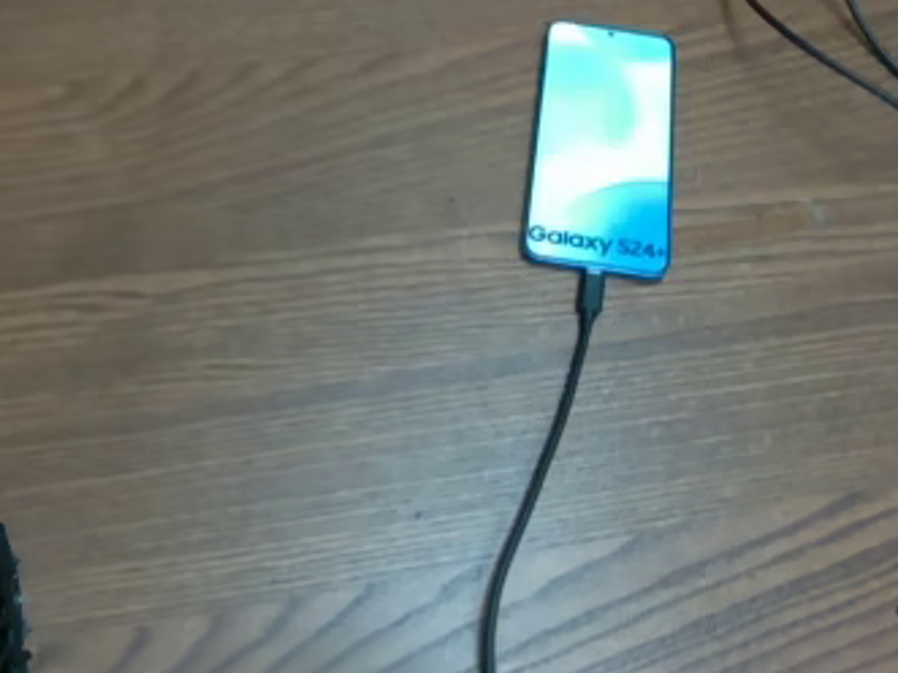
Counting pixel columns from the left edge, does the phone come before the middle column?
No.

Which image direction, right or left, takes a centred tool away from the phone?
Left.

